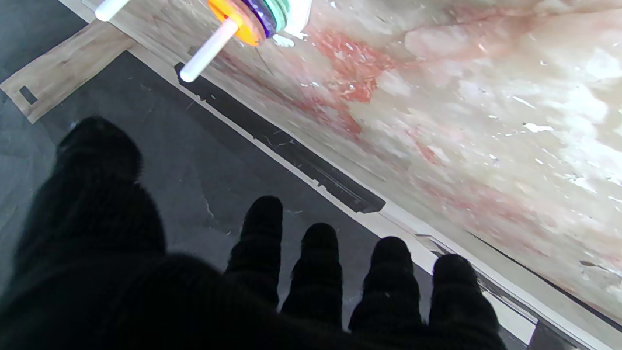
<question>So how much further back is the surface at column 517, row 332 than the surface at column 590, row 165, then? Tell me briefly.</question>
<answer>The surface at column 517, row 332 is 27.9 centimetres farther back.</answer>
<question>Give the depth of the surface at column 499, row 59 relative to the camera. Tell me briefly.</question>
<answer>It's roughly 16.7 centimetres from the lens.</answer>
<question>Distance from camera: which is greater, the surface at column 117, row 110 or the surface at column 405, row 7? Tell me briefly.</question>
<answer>I think the surface at column 117, row 110.</answer>
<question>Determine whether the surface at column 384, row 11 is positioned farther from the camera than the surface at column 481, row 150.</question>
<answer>no</answer>
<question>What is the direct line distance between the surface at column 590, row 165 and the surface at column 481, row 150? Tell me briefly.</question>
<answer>approx 7.0 centimetres</answer>
